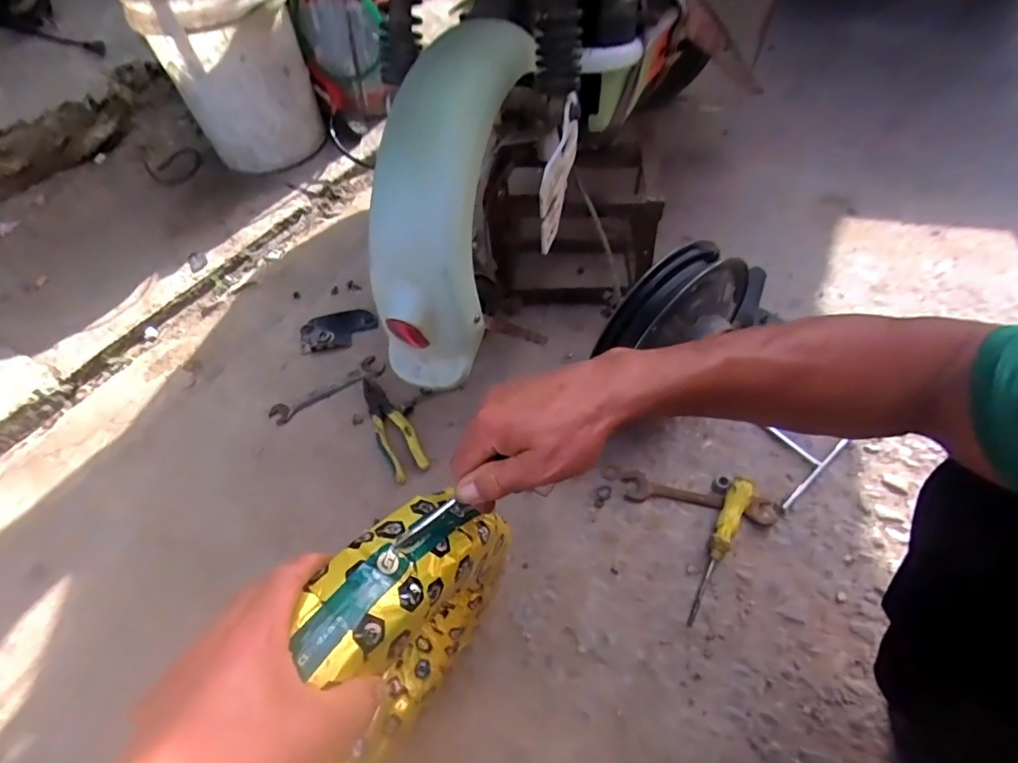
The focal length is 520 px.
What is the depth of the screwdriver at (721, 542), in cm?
66.8
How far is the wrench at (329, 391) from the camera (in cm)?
85.4
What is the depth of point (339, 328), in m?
0.924
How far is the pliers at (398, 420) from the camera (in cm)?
80.4
